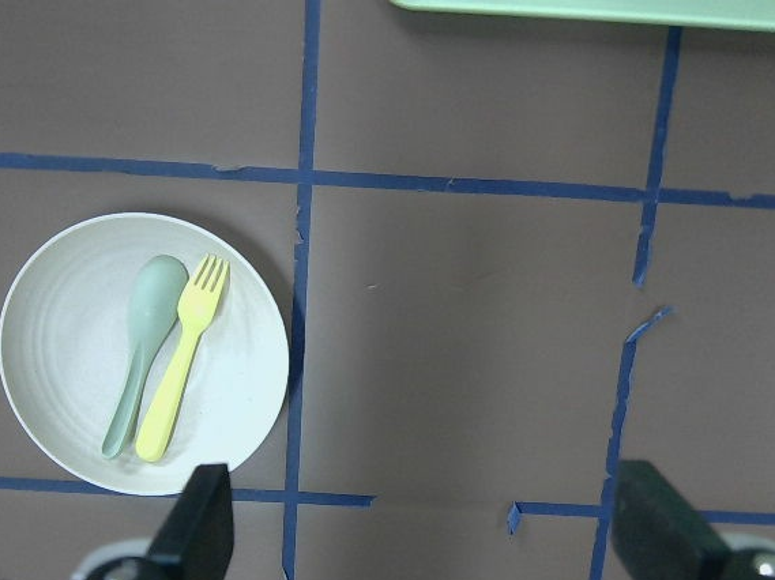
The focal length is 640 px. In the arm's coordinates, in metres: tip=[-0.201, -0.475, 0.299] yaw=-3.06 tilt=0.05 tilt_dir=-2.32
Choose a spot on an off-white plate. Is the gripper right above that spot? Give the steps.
Off-white plate: at (61, 332)
Where the gripper would land: (383, 308)
Error right in the image ≈ -0.231 m
Error up in the image ≈ -0.012 m
Image right, in the arm's axes = (cos(yaw), sin(yaw)) = (cos(-3.06), sin(-3.06)) = (-0.997, -0.082)
Image up, in the arm's axes = (-sin(yaw), cos(yaw)) = (0.082, -0.997)
Move = error right × image right + error up × image up = -0.231 × (-0.997, -0.082) + (-0.012) × (0.082, -0.997) = (0.229, 0.031) m
Goal = tip + move = (-0.201, -0.475) + (0.229, 0.031) = (0.028, -0.444) m
Distance to move = √(0.229² + 0.031²) = 0.231 m
Lined up (within 0.02 m)? 0.231 ≥ 0.02, so no
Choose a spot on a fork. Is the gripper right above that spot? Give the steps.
Fork: at (198, 300)
Where the gripper would land: (383, 308)
Error right in the image ≈ -0.128 m
Error up in the image ≈ 0.012 m
Image right, in the arm's axes = (cos(yaw), sin(yaw)) = (cos(-3.06), sin(-3.06)) = (-0.997, -0.082)
Image up, in the arm's axes = (-sin(yaw), cos(yaw)) = (0.082, -0.997)
Move = error right × image right + error up × image up = -0.128 × (-0.997, -0.082) + 0.012 × (0.082, -0.997) = (0.129, -0.001) m
Goal = tip + move = (-0.201, -0.475) + (0.129, -0.001) = (-0.072, -0.476) m
Distance to move = √(0.129² + (-0.001)²) = 0.129 m
Lined up (within 0.02 m)? 0.129 ≥ 0.02, so no
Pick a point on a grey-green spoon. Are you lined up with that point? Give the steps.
Grey-green spoon: at (160, 285)
Where the gripper would land: (383, 308)
Error right in the image ≈ -0.155 m
Error up in the image ≈ 0.022 m
Image right, in the arm's axes = (cos(yaw), sin(yaw)) = (cos(-3.06), sin(-3.06)) = (-0.997, -0.082)
Image up, in the arm's axes = (-sin(yaw), cos(yaw)) = (0.082, -0.997)
Move = error right × image right + error up × image up = -0.155 × (-0.997, -0.082) + 0.022 × (0.082, -0.997) = (0.156, -0.009) m
Goal = tip + move = (-0.201, -0.475) + (0.156, -0.009) = (-0.045, -0.484) m
Distance to move = √(0.156² + (-0.009)²) = 0.156 m
Lined up (within 0.02 m)? 0.156 ≥ 0.02, so no
